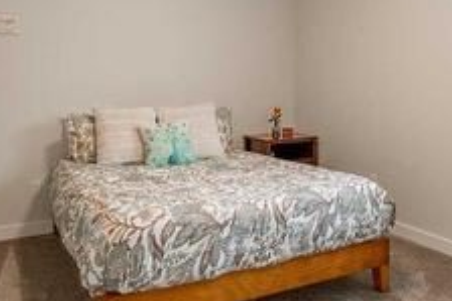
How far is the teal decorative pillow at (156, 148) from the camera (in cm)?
312.1
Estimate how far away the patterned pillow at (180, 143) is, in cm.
318.6
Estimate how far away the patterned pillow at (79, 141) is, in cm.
325.4
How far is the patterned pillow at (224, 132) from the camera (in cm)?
377.5
